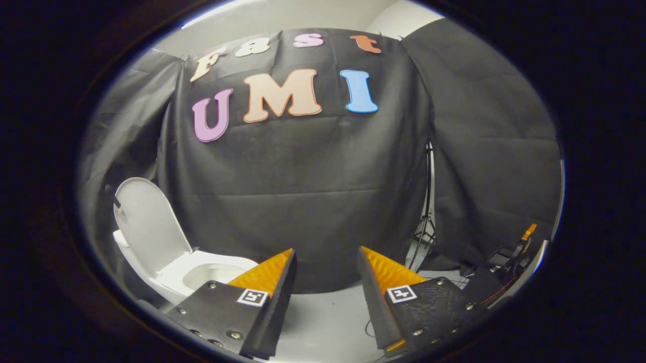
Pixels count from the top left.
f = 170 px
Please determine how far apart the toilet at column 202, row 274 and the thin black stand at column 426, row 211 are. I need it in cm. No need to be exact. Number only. 115
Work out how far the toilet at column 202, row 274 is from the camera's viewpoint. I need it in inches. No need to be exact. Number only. 18
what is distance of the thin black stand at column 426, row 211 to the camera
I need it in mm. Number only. 783
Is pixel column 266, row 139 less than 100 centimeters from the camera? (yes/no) yes
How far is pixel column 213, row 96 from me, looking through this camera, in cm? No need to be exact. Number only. 61
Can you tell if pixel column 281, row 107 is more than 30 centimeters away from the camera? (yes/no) yes
